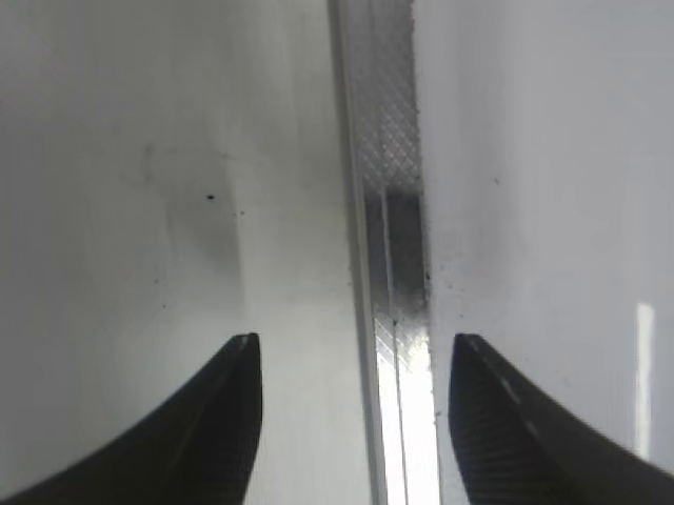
The camera is separated from the surface at (219, 447) by 9 centimetres.
The camera is separated from the surface at (194, 179) by 14 centimetres.
The camera is separated from the surface at (344, 136) by 14 centimetres.
The camera is separated from the surface at (500, 431) by 9 centimetres.
